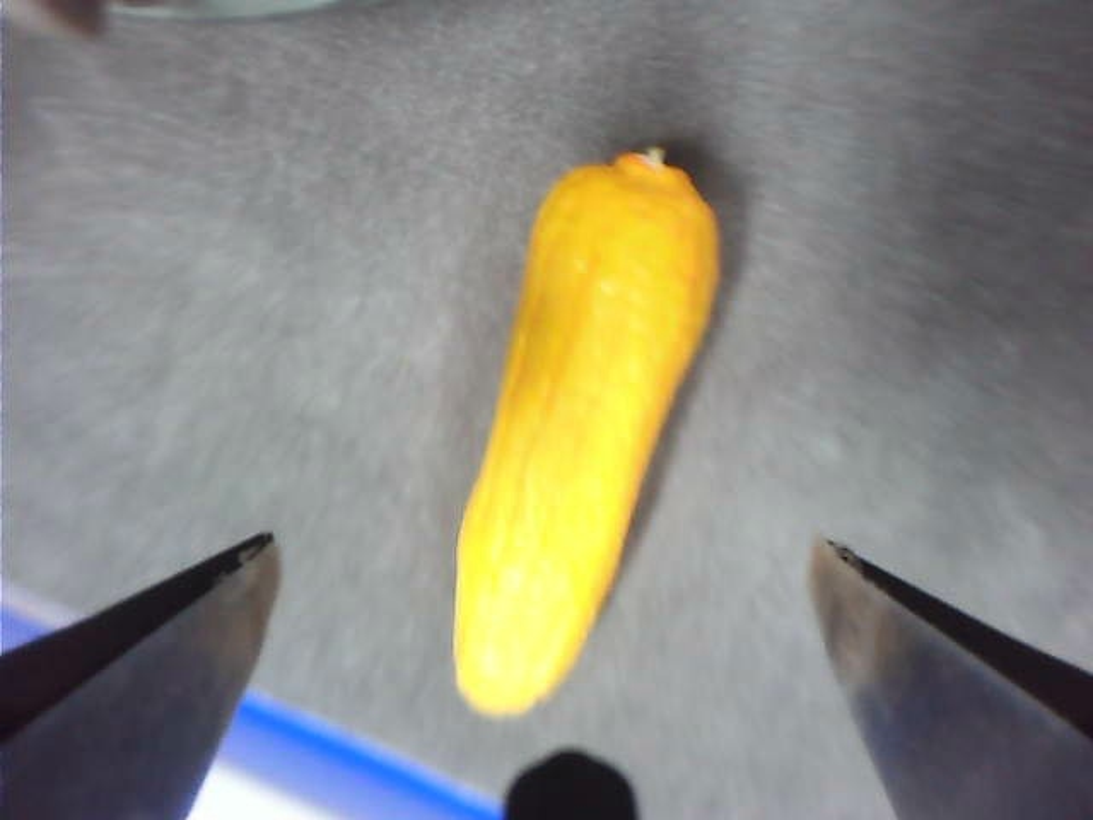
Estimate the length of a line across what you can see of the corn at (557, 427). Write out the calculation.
Real size ≈ 3.9 cm
Edges: (493, 412), (656, 451)
Size in the image = √((656 - 493)² + (451 - 412)²) = 168 px
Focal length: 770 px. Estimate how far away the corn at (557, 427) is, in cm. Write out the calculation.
Distance = focal length × real size / size in the image = 770 × 3.9 / 168 = 17.9 cm
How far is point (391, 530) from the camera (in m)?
0.22
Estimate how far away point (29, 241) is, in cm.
22.4
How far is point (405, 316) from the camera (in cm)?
20.9
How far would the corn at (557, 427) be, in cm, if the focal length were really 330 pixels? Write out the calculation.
Distance = focal length × real size / size in the image = 330 × 3.9 / 168 = 7.7 cm
